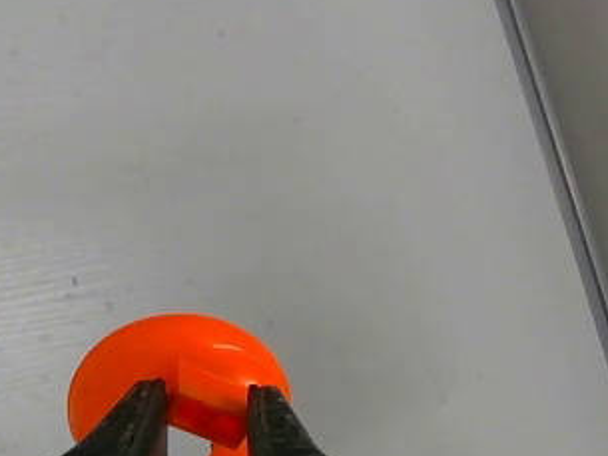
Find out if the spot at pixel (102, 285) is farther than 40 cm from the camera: no
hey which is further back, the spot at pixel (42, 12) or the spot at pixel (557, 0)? the spot at pixel (557, 0)
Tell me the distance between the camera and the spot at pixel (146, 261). 34.7 cm
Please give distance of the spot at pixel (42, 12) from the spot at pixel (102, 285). 12.8 cm
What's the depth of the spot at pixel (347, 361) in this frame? 40.5 cm
